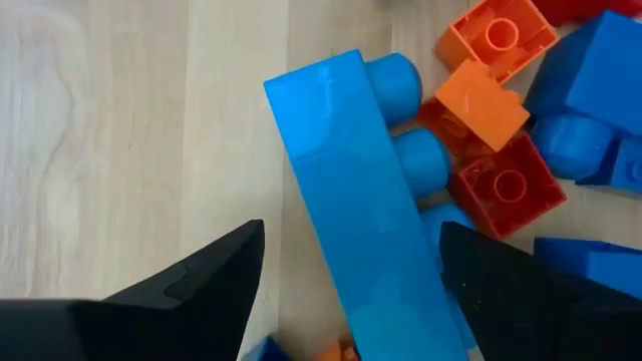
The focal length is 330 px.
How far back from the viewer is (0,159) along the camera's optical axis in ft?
0.475

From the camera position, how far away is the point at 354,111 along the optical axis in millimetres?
111

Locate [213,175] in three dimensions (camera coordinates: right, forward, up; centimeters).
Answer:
(-4.9, 14.5, 0.4)

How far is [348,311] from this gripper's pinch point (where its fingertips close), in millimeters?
25

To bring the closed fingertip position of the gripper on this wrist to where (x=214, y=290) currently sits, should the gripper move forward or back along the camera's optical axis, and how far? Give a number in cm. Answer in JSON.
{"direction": "back", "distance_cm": 4.1}

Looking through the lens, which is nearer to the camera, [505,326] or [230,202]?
[505,326]

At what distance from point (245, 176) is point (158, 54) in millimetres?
67

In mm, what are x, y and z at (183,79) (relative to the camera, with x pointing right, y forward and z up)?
(-63, 144, 47)

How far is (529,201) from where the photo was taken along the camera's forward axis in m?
0.125

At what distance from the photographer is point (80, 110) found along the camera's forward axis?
5.69 inches

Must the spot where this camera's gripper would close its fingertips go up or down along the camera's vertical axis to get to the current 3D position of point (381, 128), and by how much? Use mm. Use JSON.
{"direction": "up", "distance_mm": 38}

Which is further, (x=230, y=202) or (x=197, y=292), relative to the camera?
(x=230, y=202)

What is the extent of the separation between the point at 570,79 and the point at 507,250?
7.8 centimetres

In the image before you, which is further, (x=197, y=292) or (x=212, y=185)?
(x=212, y=185)

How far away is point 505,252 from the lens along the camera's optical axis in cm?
8.0

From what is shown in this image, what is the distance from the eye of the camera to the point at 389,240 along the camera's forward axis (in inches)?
4.36

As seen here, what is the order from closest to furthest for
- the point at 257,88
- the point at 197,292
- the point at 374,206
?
the point at 197,292 < the point at 374,206 < the point at 257,88

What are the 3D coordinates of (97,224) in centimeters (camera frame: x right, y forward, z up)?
(-10.2, 14.5, -1.8)

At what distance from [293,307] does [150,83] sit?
0.119 metres

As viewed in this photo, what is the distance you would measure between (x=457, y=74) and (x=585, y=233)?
0.096 meters

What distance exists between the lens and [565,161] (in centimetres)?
12.0

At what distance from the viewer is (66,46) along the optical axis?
144 millimetres

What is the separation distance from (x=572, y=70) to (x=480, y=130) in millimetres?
42

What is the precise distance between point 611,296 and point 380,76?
8.7cm

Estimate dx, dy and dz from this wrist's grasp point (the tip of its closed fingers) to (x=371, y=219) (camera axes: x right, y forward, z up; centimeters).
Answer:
(0.6, 0.1, 0.7)

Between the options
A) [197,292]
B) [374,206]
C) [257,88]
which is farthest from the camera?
[257,88]

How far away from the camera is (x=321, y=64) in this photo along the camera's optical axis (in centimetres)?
11.1
